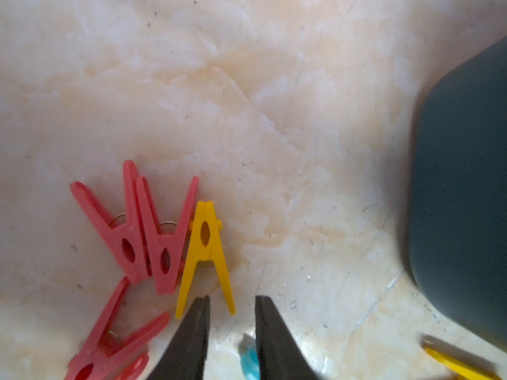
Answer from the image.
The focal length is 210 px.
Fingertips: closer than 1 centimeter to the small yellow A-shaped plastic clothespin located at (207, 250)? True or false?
False
